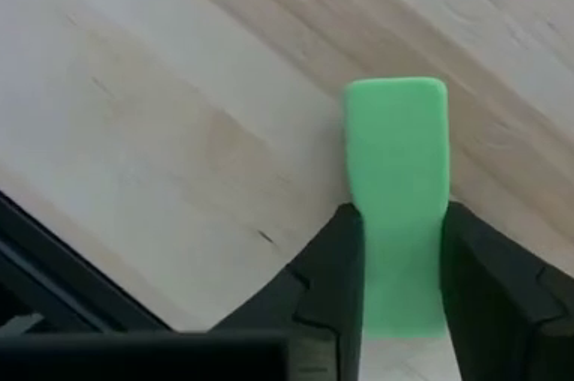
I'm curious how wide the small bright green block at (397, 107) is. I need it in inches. 0.7 in
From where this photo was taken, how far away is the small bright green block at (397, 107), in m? 0.097 m
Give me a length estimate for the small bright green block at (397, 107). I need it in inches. 2.1 in
